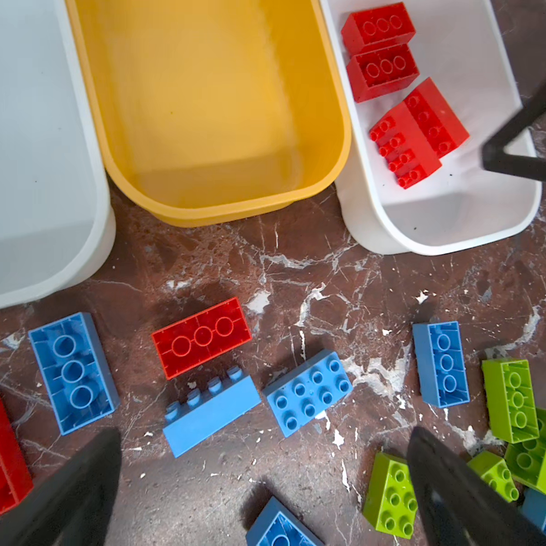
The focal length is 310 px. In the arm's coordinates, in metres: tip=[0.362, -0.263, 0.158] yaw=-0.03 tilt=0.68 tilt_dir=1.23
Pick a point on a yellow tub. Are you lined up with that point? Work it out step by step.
Yellow tub: at (215, 92)
Spot straight below the gripper: (218, 383)
Error right in the picture ≈ -0.007 m
Error up in the picture ≈ 0.220 m
Picture right, in the arm's axes = (cos(yaw), sin(yaw)) = (cos(-0.03), sin(-0.03)) = (1.000, -0.030)
Picture up, in the arm's axes = (-sin(yaw), cos(yaw)) = (0.030, 1.000)
Move = error right · picture right + error up · picture up = -0.007 · (1.000, -0.030) + 0.220 · (0.030, 1.000) = (0.000, 0.220) m
Goal = tip + move = (0.362, -0.263) + (0.000, 0.220) = (0.362, -0.043) m
Distance to move = √(0.000² + 0.220²) = 0.220 m
Lined up (within 0.02 m)? 0.220 ≥ 0.02, so no
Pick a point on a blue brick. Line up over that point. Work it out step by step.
Blue brick: at (72, 362)
Spot straight below the gripper: (218, 383)
Error right in the picture ≈ -0.094 m
Error up in the picture ≈ 0.014 m
Picture right, in the arm's axes = (cos(yaw), sin(yaw)) = (cos(-0.03), sin(-0.03)) = (1.000, -0.030)
Picture up, in the arm's axes = (-sin(yaw), cos(yaw)) = (0.030, 1.000)
Move = error right · picture right + error up · picture up = -0.094 · (1.000, -0.030) + 0.014 · (0.030, 1.000) = (-0.094, 0.017) m
Goal = tip + move = (0.362, -0.263) + (-0.094, 0.017) = (0.268, -0.246) m
Distance to move = √((-0.094)² + 0.017²) = 0.096 m
Lined up to begin with (within 0.02 m)? 0.096 ≥ 0.02, so no
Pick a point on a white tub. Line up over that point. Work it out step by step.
White tub: at (467, 207)
Spot straight below the gripper: (218, 383)
Error right in the picture ≈ 0.242 m
Error up in the picture ≈ 0.144 m
Picture right, in the arm's axes = (cos(yaw), sin(yaw)) = (cos(-0.03), sin(-0.03)) = (1.000, -0.030)
Picture up, in the arm's axes = (-sin(yaw), cos(yaw)) = (0.030, 1.000)
Move = error right · picture right + error up · picture up = 0.242 · (1.000, -0.030) + 0.144 · (0.030, 1.000) = (0.246, 0.137) m
Goal = tip + move = (0.362, -0.263) + (0.246, 0.137) = (0.608, -0.126) m
Distance to move = √(0.246² + 0.137²) = 0.282 m
Lined up to begin with (within 0.02 m)? 0.282 ≥ 0.02, so no
